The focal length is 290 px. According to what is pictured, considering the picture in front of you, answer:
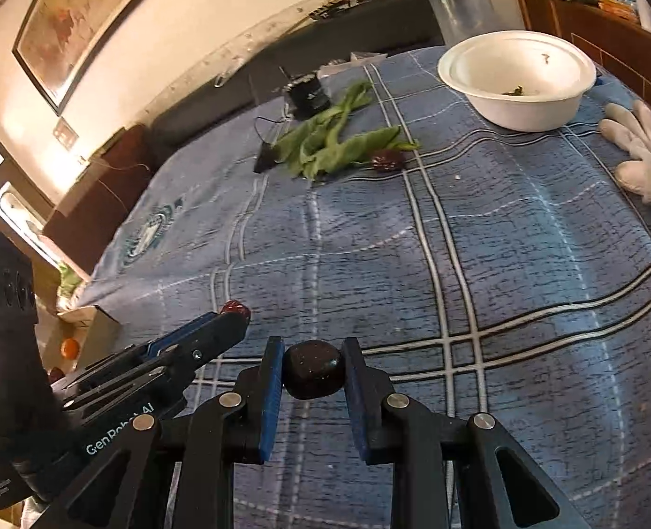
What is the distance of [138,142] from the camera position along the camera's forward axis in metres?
1.447

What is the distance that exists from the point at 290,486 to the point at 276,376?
0.073 m

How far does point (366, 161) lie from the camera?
0.236 m

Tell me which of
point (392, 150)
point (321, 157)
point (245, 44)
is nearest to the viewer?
point (392, 150)

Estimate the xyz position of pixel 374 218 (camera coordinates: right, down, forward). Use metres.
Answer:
(0.033, -0.031, 0.192)

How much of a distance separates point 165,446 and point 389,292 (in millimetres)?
129

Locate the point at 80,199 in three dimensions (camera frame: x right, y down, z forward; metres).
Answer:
(-1.327, -0.371, 1.126)

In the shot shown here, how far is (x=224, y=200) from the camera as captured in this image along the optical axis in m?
0.322

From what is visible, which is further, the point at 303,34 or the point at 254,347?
the point at 303,34

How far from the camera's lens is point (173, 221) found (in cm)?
36.4

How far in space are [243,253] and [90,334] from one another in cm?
20.1

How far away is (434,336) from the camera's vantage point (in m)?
0.130

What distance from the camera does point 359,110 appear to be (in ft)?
1.042

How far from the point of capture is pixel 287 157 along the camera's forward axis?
30.8 centimetres

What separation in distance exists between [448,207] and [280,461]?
6.95 inches

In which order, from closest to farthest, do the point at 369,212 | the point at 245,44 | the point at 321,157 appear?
the point at 369,212 → the point at 321,157 → the point at 245,44

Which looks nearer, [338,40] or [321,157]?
[321,157]

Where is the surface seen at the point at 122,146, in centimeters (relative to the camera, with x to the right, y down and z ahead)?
(-124.6, -75.1, 135.7)

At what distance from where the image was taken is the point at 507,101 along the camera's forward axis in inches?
5.89

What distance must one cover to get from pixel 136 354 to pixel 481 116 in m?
0.330

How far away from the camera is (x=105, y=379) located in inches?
4.82

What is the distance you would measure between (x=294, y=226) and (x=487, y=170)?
5.93 inches

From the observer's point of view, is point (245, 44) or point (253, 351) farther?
point (245, 44)
